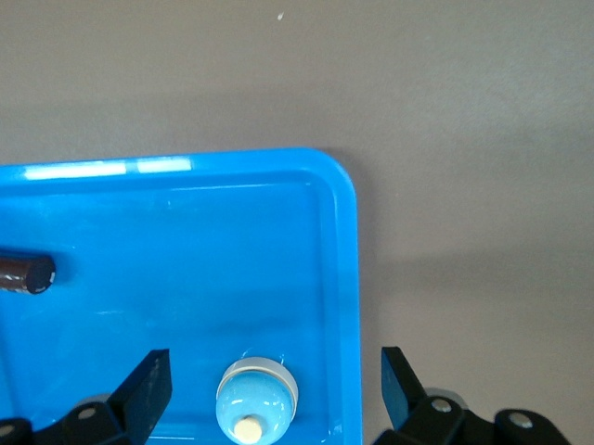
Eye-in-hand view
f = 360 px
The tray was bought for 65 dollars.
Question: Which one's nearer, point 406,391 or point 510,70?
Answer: Point 406,391.

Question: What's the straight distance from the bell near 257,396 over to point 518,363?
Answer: 19.7 cm.

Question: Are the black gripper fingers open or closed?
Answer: Open

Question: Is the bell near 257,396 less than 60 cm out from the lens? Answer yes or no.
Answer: Yes.

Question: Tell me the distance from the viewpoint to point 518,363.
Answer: 27.0 cm.

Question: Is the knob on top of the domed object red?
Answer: No, the knob on top of the domed object is white or cream.

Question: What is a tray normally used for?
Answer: Holding or carrying things

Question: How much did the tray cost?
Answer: The tray cost 65 dollars.

